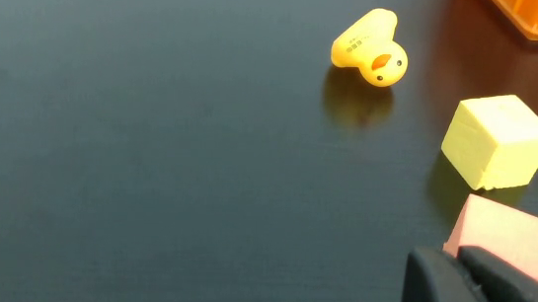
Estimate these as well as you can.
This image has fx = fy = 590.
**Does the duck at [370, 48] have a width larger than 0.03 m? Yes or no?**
Yes

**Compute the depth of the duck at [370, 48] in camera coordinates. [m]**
0.378

